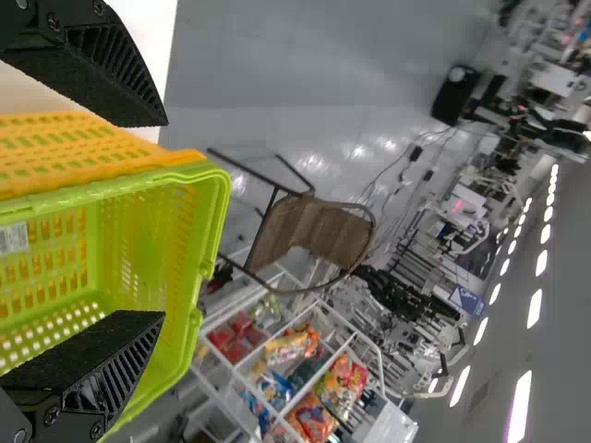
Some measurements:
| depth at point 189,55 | 131 cm. |
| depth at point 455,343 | 412 cm. |
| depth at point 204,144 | 162 cm. |
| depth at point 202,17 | 127 cm. |
